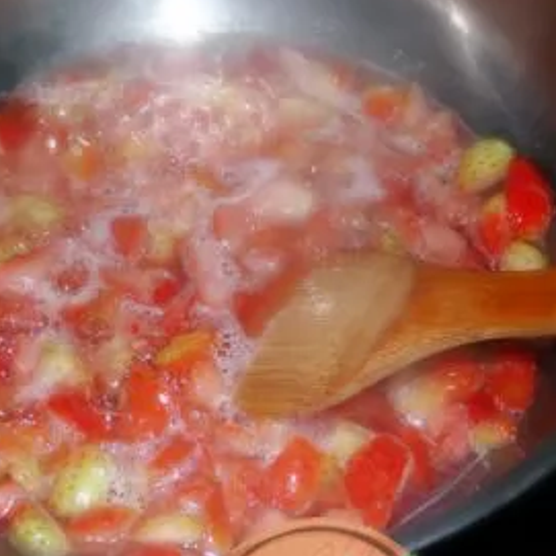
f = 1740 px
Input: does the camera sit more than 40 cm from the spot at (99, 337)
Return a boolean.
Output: True
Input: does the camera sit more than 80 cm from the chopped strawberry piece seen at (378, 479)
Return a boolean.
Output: False
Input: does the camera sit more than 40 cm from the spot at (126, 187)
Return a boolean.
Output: True
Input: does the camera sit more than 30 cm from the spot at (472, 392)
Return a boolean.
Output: True
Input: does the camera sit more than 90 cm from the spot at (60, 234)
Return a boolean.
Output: False
